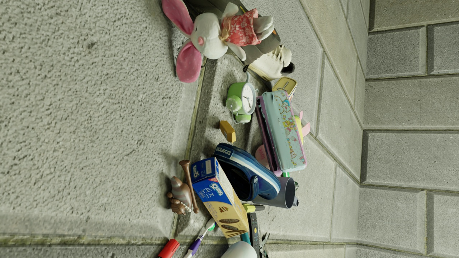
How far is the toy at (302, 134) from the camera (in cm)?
96.4
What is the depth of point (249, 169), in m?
0.712
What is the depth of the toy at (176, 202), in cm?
60.3
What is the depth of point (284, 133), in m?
0.804
